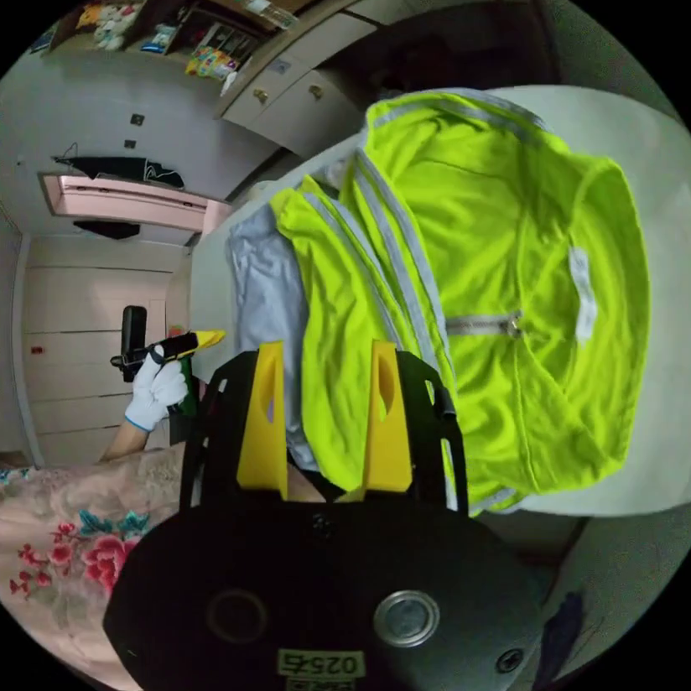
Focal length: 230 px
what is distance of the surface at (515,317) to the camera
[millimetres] 163 millimetres
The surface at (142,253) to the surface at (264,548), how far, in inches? 137.2 inches
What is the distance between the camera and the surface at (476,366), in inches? 7.3 inches
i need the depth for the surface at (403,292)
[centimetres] 20.9 centimetres
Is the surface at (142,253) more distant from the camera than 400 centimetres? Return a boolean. False
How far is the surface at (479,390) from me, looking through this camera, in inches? 7.2 inches
